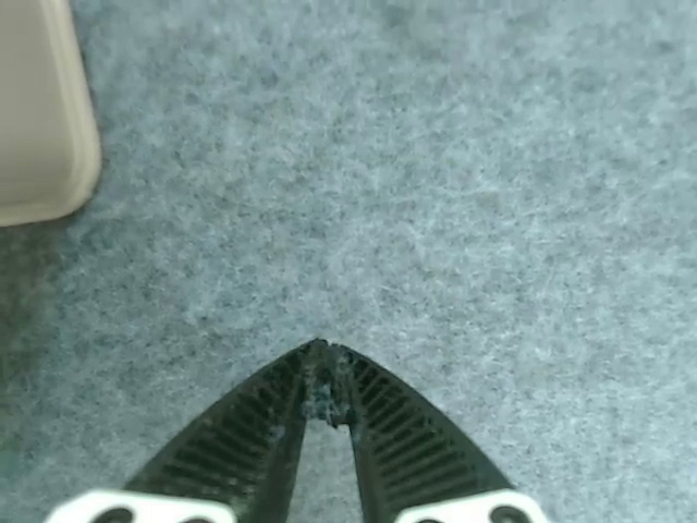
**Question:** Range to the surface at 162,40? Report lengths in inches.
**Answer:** 5.4

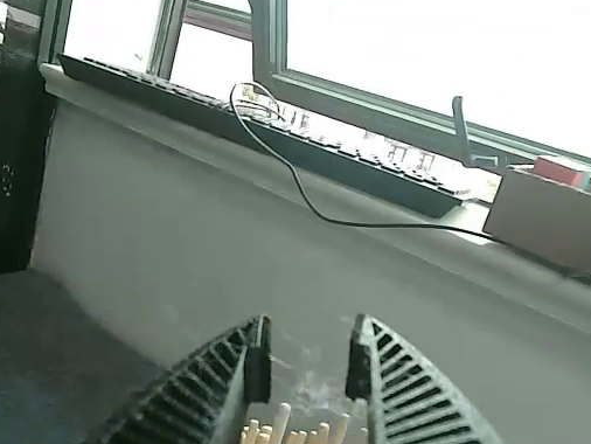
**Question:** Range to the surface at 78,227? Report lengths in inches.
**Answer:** 26.3

